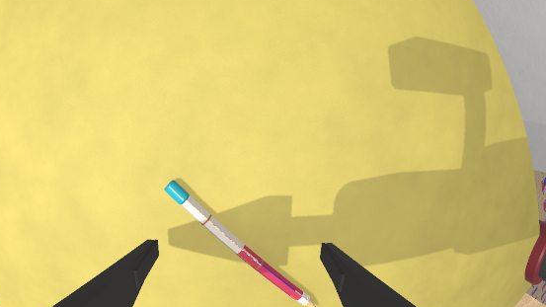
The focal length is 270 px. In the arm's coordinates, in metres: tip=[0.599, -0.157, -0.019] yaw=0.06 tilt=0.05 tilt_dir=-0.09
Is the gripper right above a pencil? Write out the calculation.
Pencil: at (235, 244)
Spot straight below the gripper: (238, 245)
Offset right in the image ≈ -0.002 m
Offset up in the image ≈ 0.001 m
Image right, in the arm's axes = (cos(yaw), sin(yaw)) = (cos(0.06), sin(0.06)) = (0.998, 0.060)
Image up, in the arm's axes = (-sin(yaw), cos(yaw)) = (-0.060, 0.998)
Move = offset right × image right + offset up × image up = -0.002 × (0.998, 0.060) + 0.001 × (-0.060, 0.998) = (-0.002, 0.001) m
Target = tip + move = (0.599, -0.157) + (-0.002, 0.001) = (0.597, -0.156) m
Length of the move = √((-0.002)² + 0.001²) = 0.002 m
Lined up (within 0.02 m)? 0.002 < 0.02, so yes
